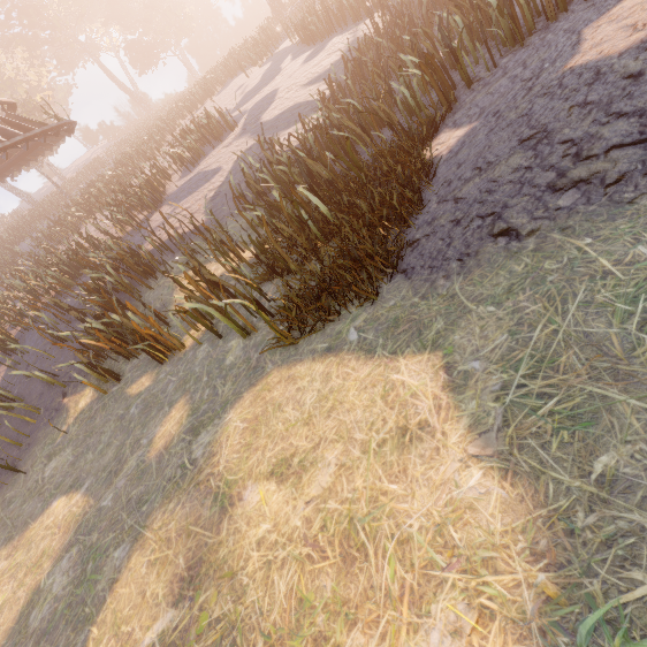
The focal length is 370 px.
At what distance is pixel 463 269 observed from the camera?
3.38m

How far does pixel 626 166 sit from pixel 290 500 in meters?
3.80

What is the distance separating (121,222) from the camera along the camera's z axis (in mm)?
16830

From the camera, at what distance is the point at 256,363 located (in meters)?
4.91

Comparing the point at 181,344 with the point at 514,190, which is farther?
the point at 181,344

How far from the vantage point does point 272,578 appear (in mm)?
2619

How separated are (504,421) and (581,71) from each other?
470 centimetres

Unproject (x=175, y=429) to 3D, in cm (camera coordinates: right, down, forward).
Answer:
(-202, 145, 518)

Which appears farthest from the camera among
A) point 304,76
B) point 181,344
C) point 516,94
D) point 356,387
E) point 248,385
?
point 304,76

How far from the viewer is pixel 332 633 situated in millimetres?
2129

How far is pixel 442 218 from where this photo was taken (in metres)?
4.21

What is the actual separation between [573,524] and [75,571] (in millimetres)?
5204

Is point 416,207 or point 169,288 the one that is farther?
point 169,288

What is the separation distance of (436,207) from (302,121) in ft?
23.1

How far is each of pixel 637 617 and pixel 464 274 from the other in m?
2.47

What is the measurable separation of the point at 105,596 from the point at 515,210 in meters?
5.44

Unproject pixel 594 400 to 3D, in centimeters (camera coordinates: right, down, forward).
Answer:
(147, 41, 198)

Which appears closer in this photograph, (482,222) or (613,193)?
(613,193)

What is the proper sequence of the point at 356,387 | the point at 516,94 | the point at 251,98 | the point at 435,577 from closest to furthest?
the point at 435,577
the point at 356,387
the point at 516,94
the point at 251,98

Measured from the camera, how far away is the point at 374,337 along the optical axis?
3.60 m

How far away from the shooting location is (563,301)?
2.48 meters

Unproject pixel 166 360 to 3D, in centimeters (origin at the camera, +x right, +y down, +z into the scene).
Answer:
(-308, 72, 738)

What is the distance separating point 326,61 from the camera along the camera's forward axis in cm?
1440
